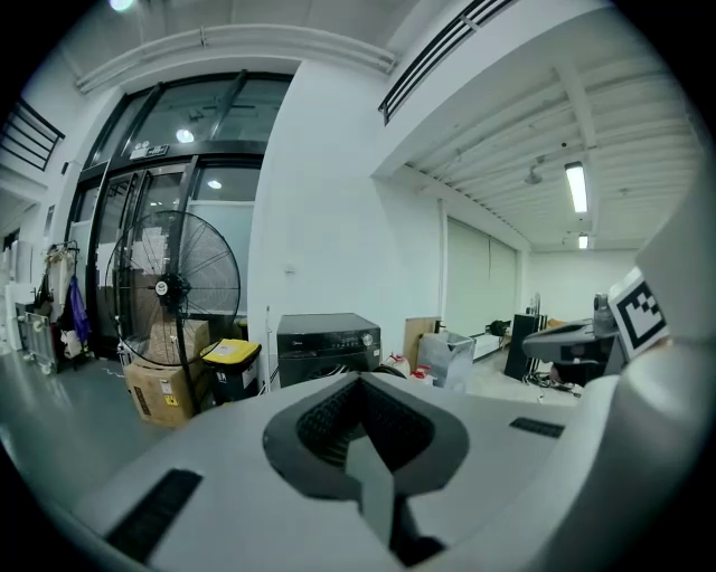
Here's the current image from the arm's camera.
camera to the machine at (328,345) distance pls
Roughly 87.1 cm
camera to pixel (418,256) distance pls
Roughly 206.1 cm
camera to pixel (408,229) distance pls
Roughly 198.4 cm
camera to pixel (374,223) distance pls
Roughly 179.9 cm
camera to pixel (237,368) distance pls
Roughly 104.6 cm
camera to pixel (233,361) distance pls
Roughly 101.5 cm
